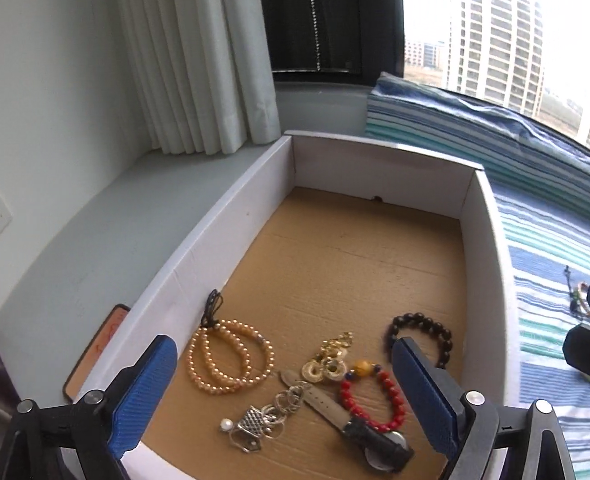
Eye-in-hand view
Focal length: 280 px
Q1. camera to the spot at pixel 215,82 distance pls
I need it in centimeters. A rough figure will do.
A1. about 49 centimeters

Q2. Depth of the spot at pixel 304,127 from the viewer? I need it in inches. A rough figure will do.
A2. about 25 inches

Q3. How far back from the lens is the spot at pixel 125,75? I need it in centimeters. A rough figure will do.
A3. about 53 centimeters

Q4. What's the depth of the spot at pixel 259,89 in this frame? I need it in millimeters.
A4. about 538 millimeters

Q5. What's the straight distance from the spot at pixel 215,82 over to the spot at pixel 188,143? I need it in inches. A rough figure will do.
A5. about 7 inches

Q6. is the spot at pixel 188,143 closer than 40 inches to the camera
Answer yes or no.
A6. yes

